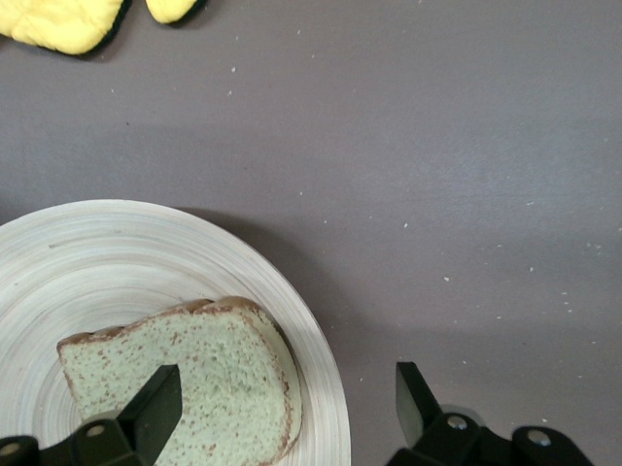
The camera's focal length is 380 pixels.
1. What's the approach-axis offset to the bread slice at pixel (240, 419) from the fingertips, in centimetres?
About 4.7 cm
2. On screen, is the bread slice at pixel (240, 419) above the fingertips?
No
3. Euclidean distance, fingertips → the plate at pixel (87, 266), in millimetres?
About 155 mm
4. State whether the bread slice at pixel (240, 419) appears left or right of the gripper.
Left
